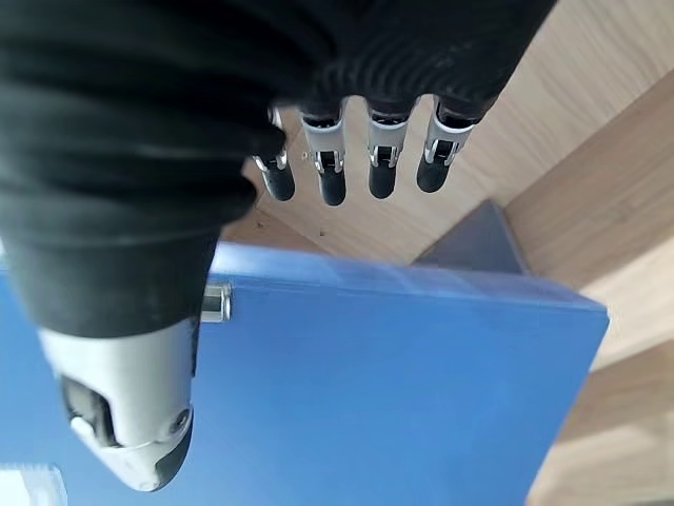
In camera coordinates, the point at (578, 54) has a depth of 429 millimeters.
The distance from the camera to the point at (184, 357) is 92 millimeters.
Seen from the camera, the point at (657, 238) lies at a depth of 335 millimeters.
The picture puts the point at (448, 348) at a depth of 154 millimeters.
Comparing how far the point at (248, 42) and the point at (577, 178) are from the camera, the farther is the point at (577, 178).
